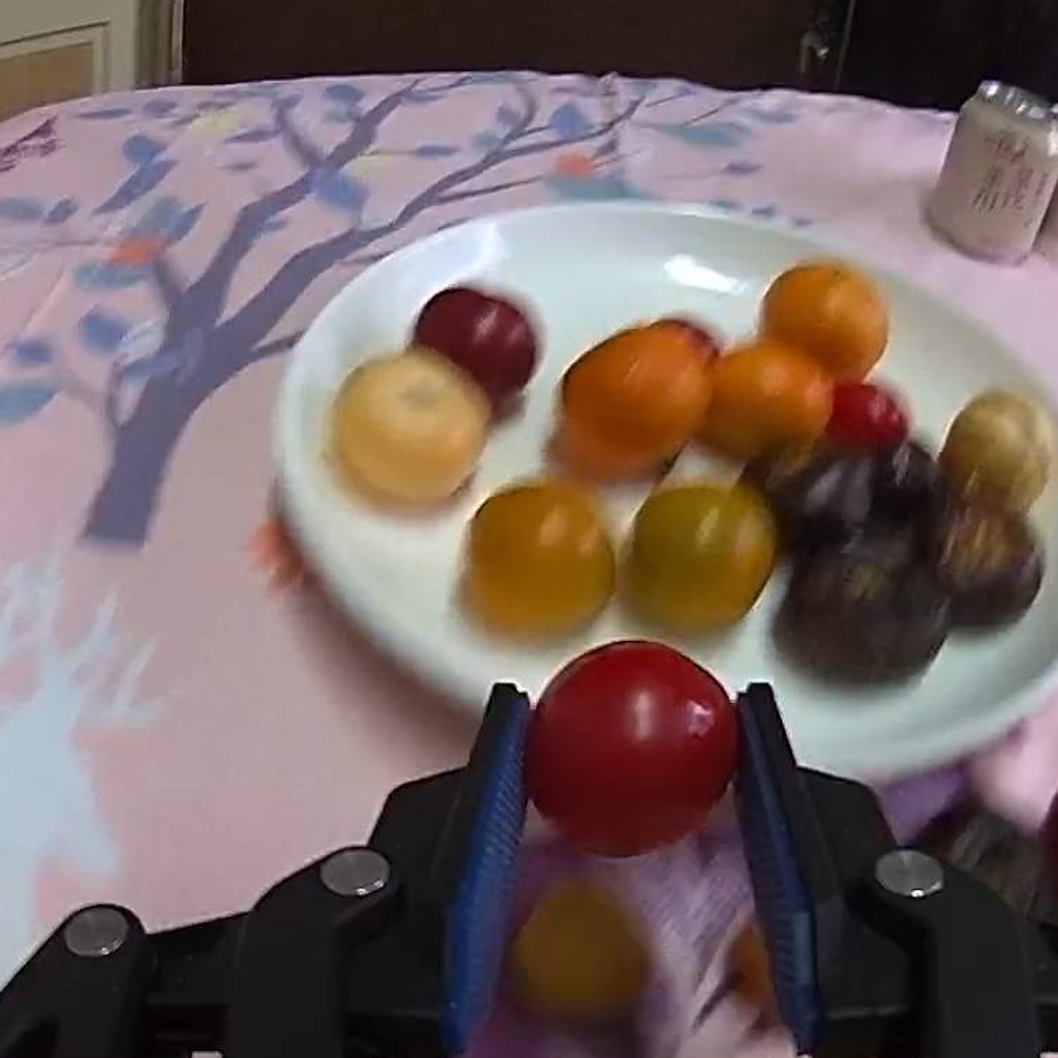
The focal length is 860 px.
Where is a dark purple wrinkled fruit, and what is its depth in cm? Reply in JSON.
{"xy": [861, 617], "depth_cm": 20.5}
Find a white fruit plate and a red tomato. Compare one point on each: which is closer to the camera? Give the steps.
White fruit plate: pixel (596, 270), depth ≈ 33.1 cm
Red tomato: pixel (627, 750), depth ≈ 10.8 cm
Comparison: 10.8 < 33.1
Answer: red tomato
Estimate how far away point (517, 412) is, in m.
0.276
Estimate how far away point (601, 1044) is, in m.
0.152
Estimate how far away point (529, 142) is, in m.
0.452
